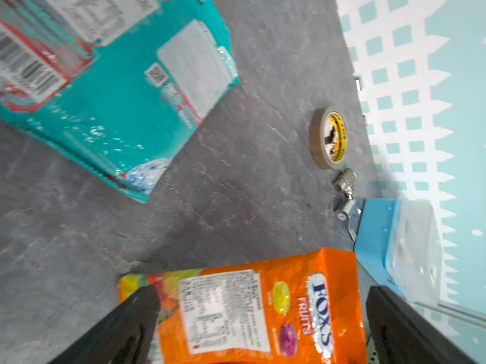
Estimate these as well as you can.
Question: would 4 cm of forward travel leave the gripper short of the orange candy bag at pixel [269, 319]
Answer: No.

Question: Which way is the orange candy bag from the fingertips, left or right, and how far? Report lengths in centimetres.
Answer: Right: 0.7 cm.

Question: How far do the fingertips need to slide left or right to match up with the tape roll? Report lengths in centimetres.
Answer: Right: 12.0 cm.

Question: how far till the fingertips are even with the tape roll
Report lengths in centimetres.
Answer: 30.4 cm.

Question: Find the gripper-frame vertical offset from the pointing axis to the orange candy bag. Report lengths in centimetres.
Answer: Down: 5.2 cm.

